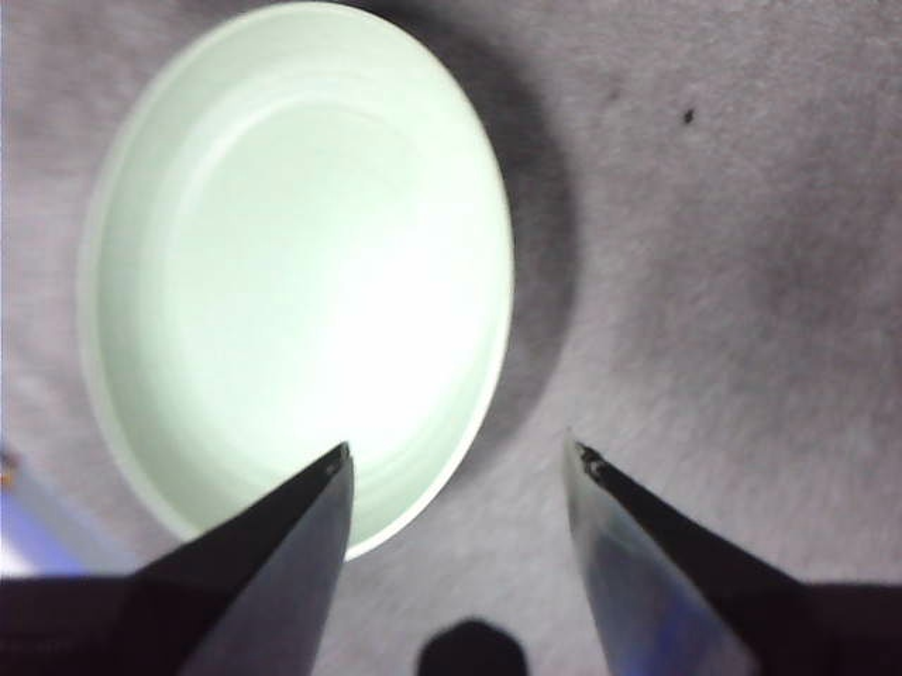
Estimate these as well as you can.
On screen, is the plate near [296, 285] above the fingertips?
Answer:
yes
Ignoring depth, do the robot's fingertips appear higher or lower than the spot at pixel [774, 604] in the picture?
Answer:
higher
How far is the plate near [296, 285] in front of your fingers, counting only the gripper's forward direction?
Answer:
approximately 138mm
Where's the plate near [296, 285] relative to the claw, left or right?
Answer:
left
